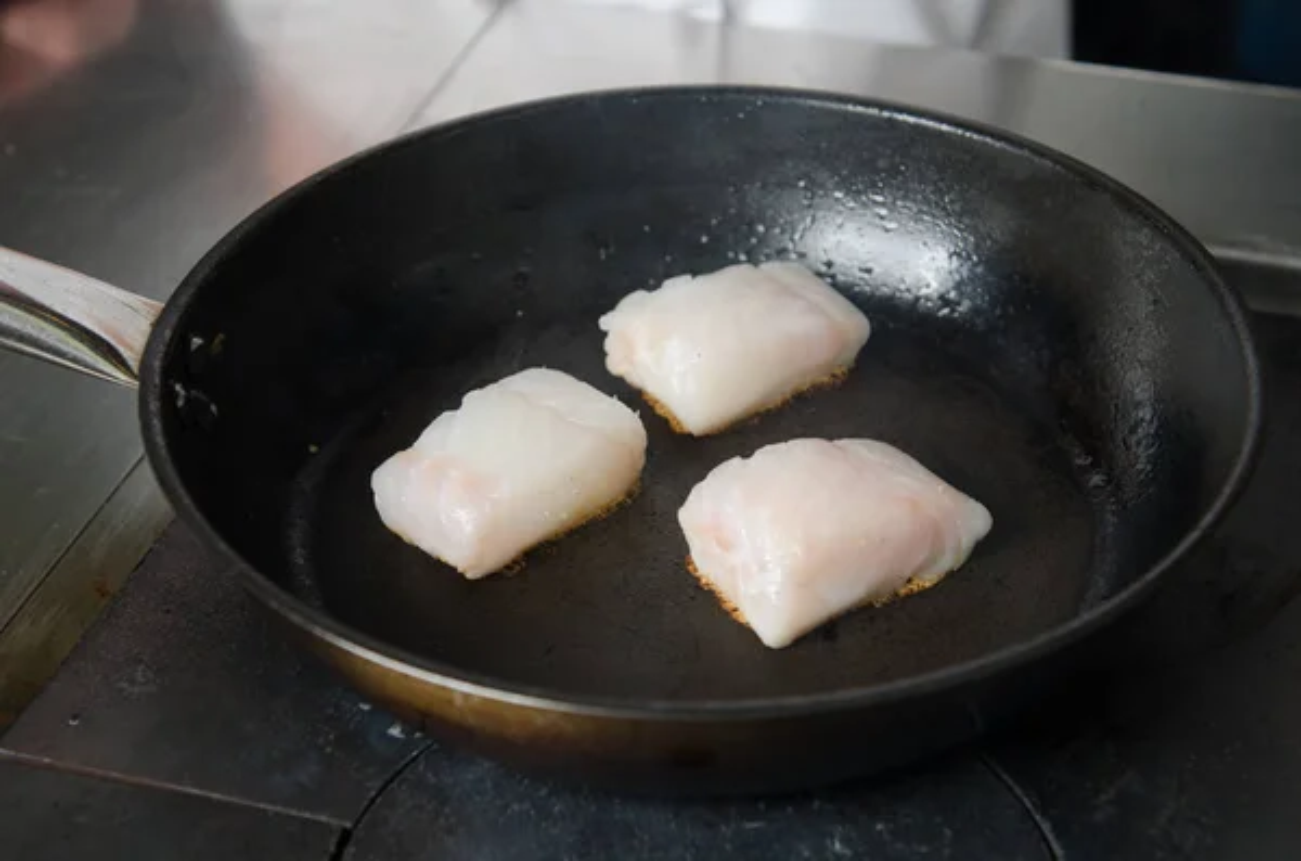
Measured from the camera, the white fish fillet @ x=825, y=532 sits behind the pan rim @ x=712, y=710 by 0.11 m.
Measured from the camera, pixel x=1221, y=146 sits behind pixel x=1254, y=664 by 0.24 m.
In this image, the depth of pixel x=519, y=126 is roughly 0.69 m.
